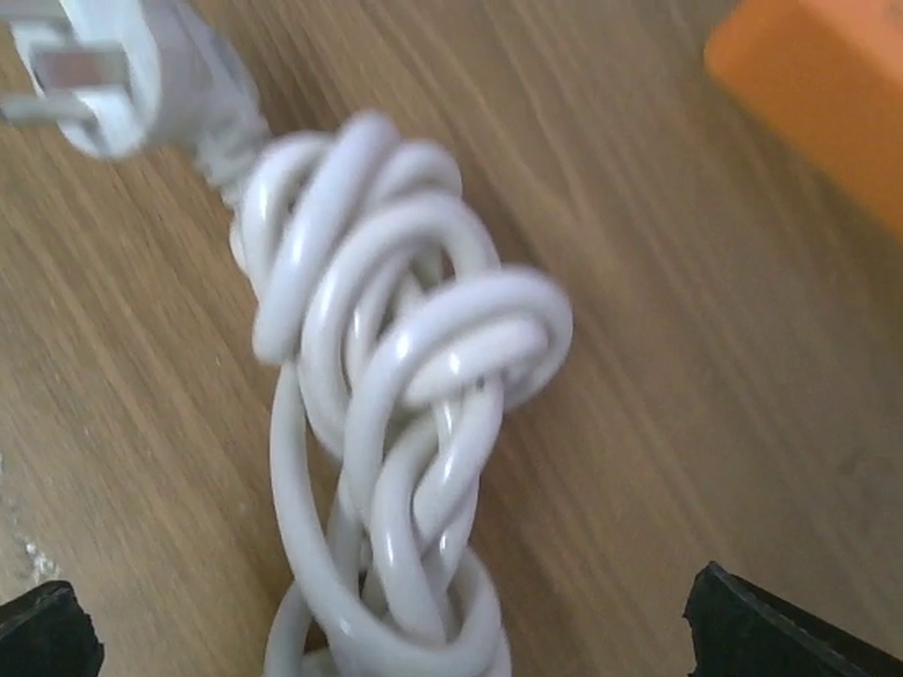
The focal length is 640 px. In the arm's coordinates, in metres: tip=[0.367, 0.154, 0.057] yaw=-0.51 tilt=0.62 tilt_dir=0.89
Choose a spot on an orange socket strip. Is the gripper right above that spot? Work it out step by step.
Orange socket strip: at (817, 66)
Where the gripper would land: (385, 604)
Gap right in the image ≈ 0.102 m
Gap up in the image ≈ 0.113 m
Image right, in the arm's axes = (cos(yaw), sin(yaw)) = (cos(-0.51), sin(-0.51)) = (0.873, -0.488)
Image up, in the arm's axes = (-sin(yaw), cos(yaw)) = (0.488, 0.873)
Move = gap right * image right + gap up * image up = 0.102 * (0.873, -0.488) + 0.113 * (0.488, 0.873) = (0.144, 0.049) m
Goal = tip + move = (0.367, 0.154) + (0.144, 0.049) = (0.511, 0.203) m
Distance to move = sqrt(0.144^2 + 0.049^2) = 0.152 m
Lined up (within 0.02 m)? 0.152 >= 0.02, so no
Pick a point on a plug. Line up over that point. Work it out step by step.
Plug: at (130, 74)
Where the gripper would land: (385, 604)
Gap right in the image ≈ -0.041 m
Gap up in the image ≈ 0.086 m
Image right, in the arm's axes = (cos(yaw), sin(yaw)) = (cos(-0.51), sin(-0.51)) = (0.873, -0.488)
Image up, in the arm's axes = (-sin(yaw), cos(yaw)) = (0.488, 0.873)
Move = gap right * image right + gap up * image up = -0.041 * (0.873, -0.488) + 0.086 * (0.488, 0.873) = (0.006, 0.095) m
Goal = tip + move = (0.367, 0.154) + (0.006, 0.095) = (0.373, 0.249) m
Distance to move = sqrt(0.006^2 + 0.095^2) = 0.095 m
Lined up before the move (within 0.02 m)? 0.095 >= 0.02, so no
